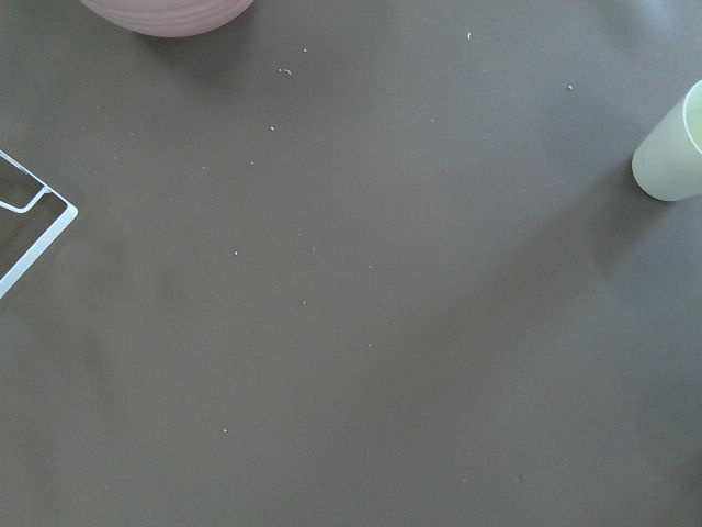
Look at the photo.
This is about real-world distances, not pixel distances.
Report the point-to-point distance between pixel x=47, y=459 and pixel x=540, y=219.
A string stretched from pixel x=47, y=459 to pixel x=540, y=219 would measure 41.0 cm.
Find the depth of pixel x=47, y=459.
In camera coordinates, pixel x=47, y=459 has a depth of 35.6 cm.
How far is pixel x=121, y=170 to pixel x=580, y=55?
The actual distance between pixel x=121, y=170 and pixel x=580, y=55 is close to 40.7 cm.
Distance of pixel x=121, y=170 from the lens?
Pixel x=121, y=170 is at a depth of 40.8 cm.
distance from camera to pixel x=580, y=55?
Pixel x=580, y=55 lies at roughly 45.4 cm from the camera.
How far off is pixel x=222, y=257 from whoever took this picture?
As far as I can tell, pixel x=222, y=257 is 39.6 cm from the camera.
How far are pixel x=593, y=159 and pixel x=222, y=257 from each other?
The estimated distance from pixel x=222, y=257 to pixel x=593, y=159 is 31.8 cm.
